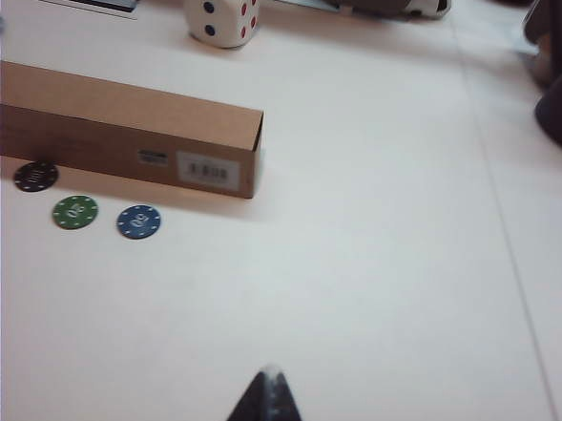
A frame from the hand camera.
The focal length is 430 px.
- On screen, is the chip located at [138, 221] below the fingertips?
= no
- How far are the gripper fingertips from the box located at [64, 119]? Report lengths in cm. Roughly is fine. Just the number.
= 38
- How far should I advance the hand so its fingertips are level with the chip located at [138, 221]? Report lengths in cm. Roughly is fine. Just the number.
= 27
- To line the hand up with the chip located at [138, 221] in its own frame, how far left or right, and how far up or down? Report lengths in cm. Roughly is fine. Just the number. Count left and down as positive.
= (16, 14)
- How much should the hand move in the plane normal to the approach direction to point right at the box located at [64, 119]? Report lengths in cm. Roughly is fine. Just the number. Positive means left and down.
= (22, 6)
